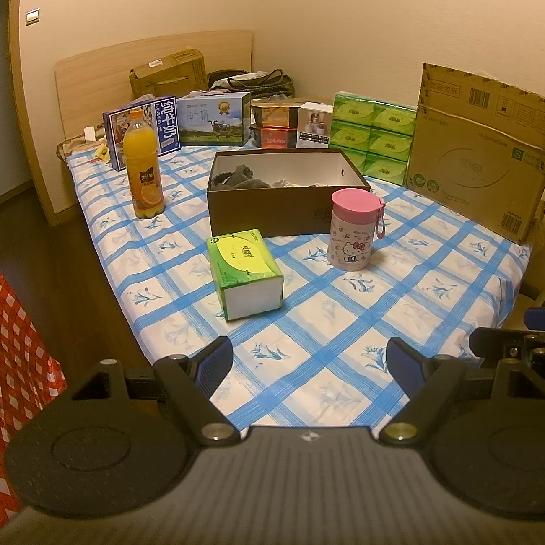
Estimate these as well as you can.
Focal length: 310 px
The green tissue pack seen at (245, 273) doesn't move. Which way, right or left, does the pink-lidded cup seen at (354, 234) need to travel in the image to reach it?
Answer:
left
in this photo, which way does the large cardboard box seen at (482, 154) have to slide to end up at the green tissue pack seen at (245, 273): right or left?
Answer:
left
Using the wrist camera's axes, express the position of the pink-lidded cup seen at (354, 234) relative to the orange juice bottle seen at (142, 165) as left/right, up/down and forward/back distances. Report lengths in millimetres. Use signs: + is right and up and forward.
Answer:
(479, -181, -85)
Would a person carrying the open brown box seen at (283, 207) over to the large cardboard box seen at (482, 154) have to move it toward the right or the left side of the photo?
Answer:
right
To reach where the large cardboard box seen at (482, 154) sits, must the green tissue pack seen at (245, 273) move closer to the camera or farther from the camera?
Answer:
farther
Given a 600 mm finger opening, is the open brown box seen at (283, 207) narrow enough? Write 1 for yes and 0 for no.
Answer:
1
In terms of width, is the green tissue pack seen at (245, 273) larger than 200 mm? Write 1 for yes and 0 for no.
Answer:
0
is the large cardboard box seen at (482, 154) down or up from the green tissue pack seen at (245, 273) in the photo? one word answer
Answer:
up
